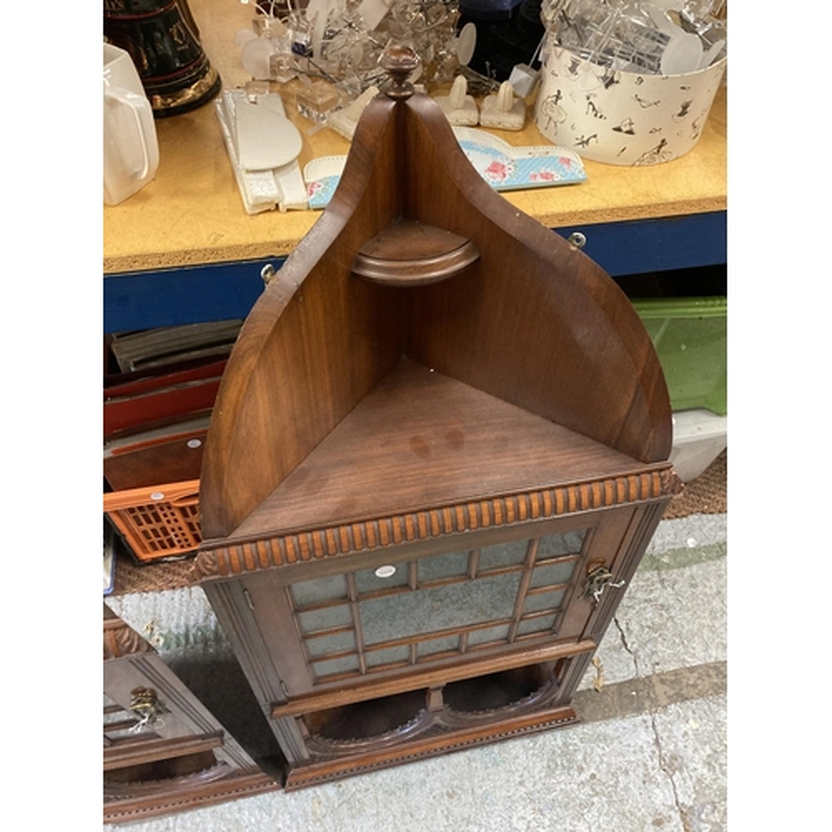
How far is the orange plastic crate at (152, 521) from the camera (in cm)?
118.8
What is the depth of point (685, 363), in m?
1.17
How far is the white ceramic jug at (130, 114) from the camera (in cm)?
75.8
